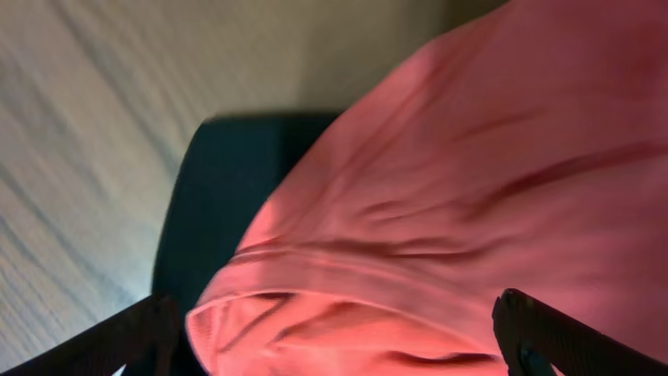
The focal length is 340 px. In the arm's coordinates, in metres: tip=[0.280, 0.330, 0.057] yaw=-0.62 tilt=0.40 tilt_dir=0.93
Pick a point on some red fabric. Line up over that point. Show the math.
Red fabric: at (478, 187)
Going straight down, the gripper lands at: (333, 257)
Error right in the image ≈ 0.063 m
Error up in the image ≈ 0.032 m
Image right, in the arm's axes = (cos(yaw), sin(yaw)) = (cos(-0.62), sin(-0.62)) = (0.814, -0.581)
Image up, in the arm's axes = (-sin(yaw), cos(yaw)) = (0.581, 0.814)
Move = error right × image right + error up × image up = 0.063 × (0.814, -0.581) + 0.032 × (0.581, 0.814) = (0.070, -0.011) m
Goal = tip + move = (0.280, 0.330) + (0.070, -0.011) = (0.350, 0.319) m
Length of the move = √(0.070² + (-0.011)²) = 0.071 m
Lined up before the move (within 0.02 m)? 0.071 ≥ 0.02, so no
